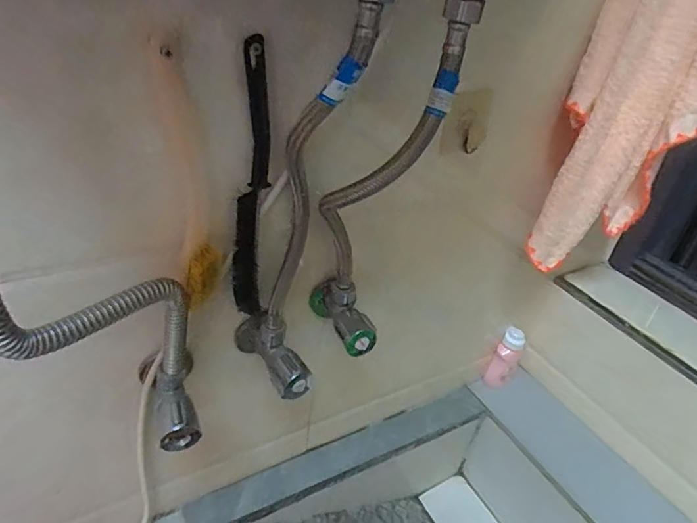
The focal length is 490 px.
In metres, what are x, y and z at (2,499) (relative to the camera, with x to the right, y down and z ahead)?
(-0.302, 0.208, 0.424)

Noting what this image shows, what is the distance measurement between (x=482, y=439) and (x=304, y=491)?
391mm

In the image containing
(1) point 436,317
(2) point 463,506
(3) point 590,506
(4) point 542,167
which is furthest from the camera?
(2) point 463,506

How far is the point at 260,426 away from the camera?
55.4 cm

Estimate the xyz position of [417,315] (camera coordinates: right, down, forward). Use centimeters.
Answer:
(8.7, 6.8, 61.0)

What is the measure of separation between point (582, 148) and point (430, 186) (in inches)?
6.28

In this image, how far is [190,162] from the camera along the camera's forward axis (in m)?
0.348

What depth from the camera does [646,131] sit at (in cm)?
49.2

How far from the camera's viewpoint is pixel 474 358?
2.460 ft

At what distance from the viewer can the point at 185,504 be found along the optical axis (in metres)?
0.560

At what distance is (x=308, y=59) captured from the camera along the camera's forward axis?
1.125 feet

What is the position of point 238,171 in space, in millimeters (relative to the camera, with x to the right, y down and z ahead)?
(-86, -71, 380)

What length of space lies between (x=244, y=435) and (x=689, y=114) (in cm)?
56.5

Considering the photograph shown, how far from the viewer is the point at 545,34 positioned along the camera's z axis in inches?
17.98

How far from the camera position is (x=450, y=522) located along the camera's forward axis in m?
0.802

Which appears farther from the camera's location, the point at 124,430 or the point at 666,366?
the point at 666,366

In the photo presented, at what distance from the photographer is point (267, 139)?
13.86 inches

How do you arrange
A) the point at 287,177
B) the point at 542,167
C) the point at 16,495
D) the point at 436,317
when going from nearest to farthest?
the point at 287,177
the point at 16,495
the point at 542,167
the point at 436,317

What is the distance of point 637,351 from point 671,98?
33.3 cm

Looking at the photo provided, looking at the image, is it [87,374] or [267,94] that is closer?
[267,94]

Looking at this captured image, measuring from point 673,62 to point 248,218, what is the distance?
1.379ft

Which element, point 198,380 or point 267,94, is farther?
point 198,380

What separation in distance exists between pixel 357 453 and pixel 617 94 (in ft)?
1.730
